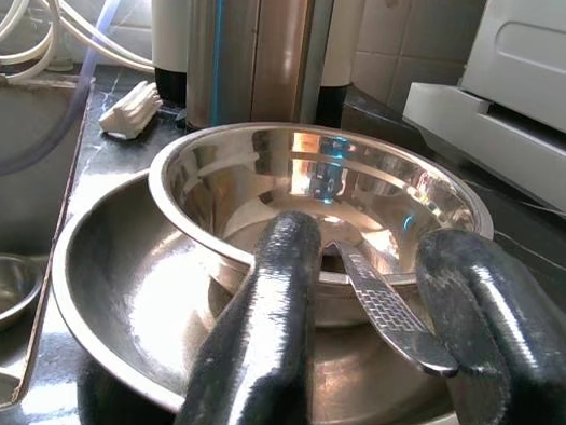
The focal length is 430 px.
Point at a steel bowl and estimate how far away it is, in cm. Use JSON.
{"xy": [222, 180], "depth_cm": 21.3}
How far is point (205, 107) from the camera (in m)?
0.341
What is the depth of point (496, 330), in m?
0.063
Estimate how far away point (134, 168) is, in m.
0.291
